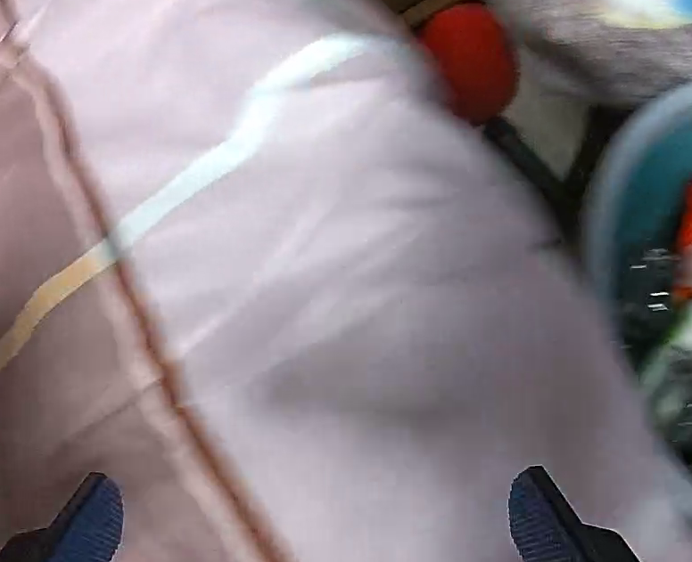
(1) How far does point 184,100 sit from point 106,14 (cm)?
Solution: 7.9 cm
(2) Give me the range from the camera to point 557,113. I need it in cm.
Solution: 70.3 cm
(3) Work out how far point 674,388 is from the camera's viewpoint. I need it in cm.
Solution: 25.0 cm
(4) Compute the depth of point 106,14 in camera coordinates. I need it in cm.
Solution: 23.8 cm
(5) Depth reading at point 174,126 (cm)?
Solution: 22.5 cm
